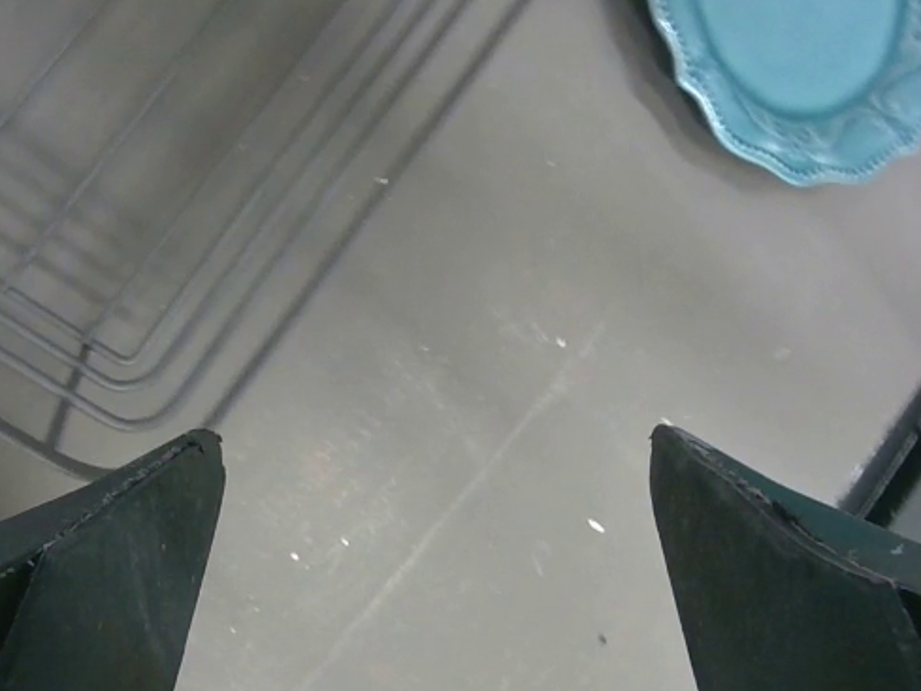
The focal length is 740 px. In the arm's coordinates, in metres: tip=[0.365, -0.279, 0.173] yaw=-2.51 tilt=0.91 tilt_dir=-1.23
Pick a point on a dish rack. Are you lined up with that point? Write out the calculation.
Dish rack: pixel (110, 125)
Spot straight below the gripper: (303, 395)
Offset right in the picture ≈ -0.071 m
Offset up in the picture ≈ 0.099 m
Picture right, in the arm's axes = (cos(yaw), sin(yaw)) = (cos(-2.51), sin(-2.51)) = (-0.807, -0.590)
Picture up, in the arm's axes = (-sin(yaw), cos(yaw)) = (0.590, -0.807)
Move = offset right · picture right + offset up · picture up = -0.071 · (-0.807, -0.590) + 0.099 · (0.590, -0.807) = (0.116, -0.038) m
Goal = tip + move = (0.365, -0.279) + (0.116, -0.038) = (0.481, -0.317) m
Distance to move = √(0.116² + (-0.038)²) = 0.122 m
Lined up (within 0.02 m)? 0.122 ≥ 0.02, so no
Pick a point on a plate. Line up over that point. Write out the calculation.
Plate: pixel (814, 19)
Spot straight below the gripper: (303, 395)
Offset right in the picture ≈ 0.256 m
Offset up in the picture ≈ 0.183 m
Picture right, in the arm's axes = (cos(yaw), sin(yaw)) = (cos(-2.51), sin(-2.51)) = (-0.807, -0.590)
Picture up, in the arm's axes = (-sin(yaw), cos(yaw)) = (0.590, -0.807)
Move = offset right · picture right + offset up · picture up = 0.256 · (-0.807, -0.590) + 0.183 · (0.590, -0.807) = (-0.099, -0.299) m
Goal = tip + move = (0.365, -0.279) + (-0.099, -0.299) = (0.266, -0.578) m
Distance to move = √((-0.099)² + (-0.299)²) = 0.315 m
Already lined up (within 0.02 m)? 0.315 ≥ 0.02, so no
